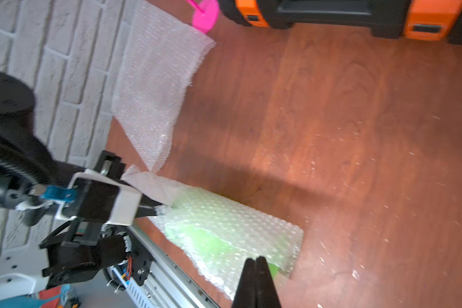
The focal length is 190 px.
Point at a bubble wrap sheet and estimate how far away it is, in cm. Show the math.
Position in the image: (167, 48)
Edge pixels: (128, 137), (177, 19)
Apparent span = sqrt((177 - 128)^2 + (137 - 19)^2) = 128 px
True span ≈ 29.6 cm
Distance from the camera = focal length * true span / apparent span = 190 * 29.6 / 128 = 43.9 cm
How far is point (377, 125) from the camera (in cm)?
23.5
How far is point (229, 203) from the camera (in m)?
0.290
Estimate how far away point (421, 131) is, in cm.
21.4
